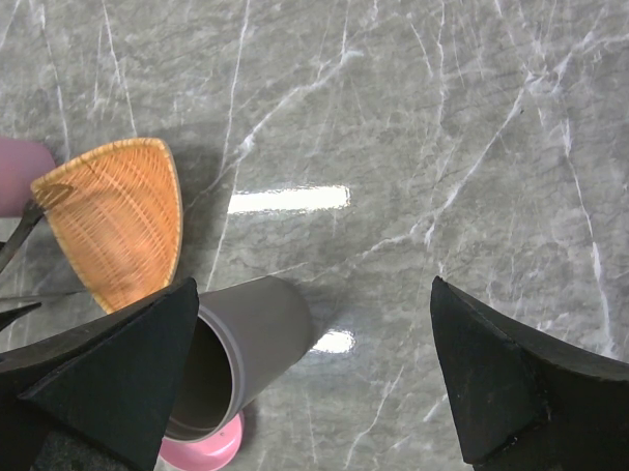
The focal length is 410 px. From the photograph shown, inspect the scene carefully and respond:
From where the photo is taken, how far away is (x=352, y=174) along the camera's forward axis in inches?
16.22

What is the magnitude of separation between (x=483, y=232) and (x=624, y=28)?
0.202 meters

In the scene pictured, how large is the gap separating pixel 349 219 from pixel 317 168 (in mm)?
64

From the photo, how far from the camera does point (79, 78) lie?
525 mm

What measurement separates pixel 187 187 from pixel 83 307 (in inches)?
8.87

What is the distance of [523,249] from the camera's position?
36.3 cm

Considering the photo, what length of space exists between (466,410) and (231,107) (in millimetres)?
416

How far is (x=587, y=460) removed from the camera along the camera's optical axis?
6.1cm

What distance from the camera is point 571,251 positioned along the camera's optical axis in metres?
0.350

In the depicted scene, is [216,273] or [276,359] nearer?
[276,359]

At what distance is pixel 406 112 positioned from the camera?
392mm

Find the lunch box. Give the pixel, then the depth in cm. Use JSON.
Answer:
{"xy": [246, 333], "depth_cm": 31.1}

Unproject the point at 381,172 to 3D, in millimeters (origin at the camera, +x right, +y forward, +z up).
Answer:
(67, 402, 62)

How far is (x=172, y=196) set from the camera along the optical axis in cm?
44.3

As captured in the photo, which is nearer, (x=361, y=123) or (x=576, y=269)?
(x=576, y=269)

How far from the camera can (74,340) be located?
90 mm

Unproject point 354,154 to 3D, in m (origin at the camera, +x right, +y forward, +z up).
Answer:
(0.041, 0.411, 0.081)

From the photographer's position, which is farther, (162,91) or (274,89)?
(162,91)
